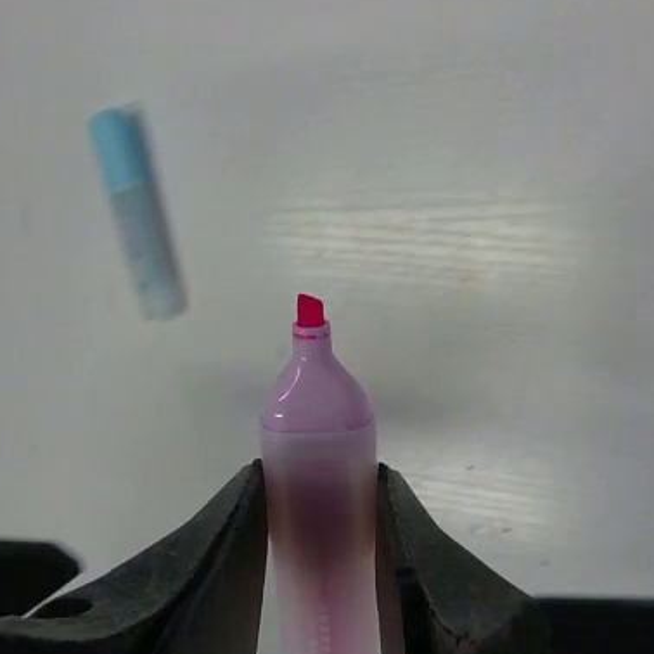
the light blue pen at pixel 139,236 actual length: 0.119 metres
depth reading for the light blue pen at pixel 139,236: 0.383 metres
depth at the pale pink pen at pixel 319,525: 0.140 metres
